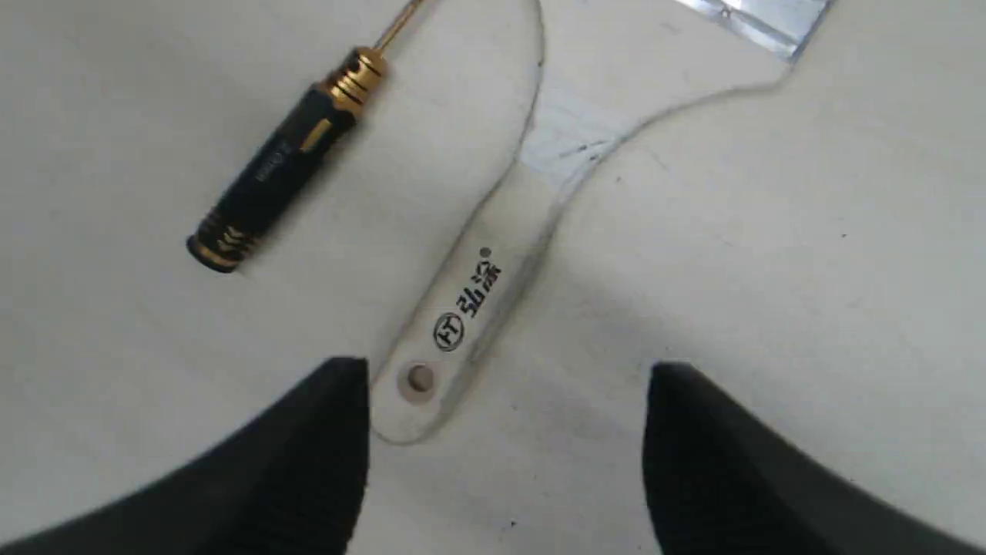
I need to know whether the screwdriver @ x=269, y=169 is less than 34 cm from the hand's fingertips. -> Yes.
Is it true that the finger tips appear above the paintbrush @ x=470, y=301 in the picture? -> No.
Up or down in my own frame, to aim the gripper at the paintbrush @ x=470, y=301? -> Down.
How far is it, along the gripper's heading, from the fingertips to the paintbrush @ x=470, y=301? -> Approximately 10.1 cm.
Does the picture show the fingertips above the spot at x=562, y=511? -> Yes.
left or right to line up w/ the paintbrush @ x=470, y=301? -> Left.
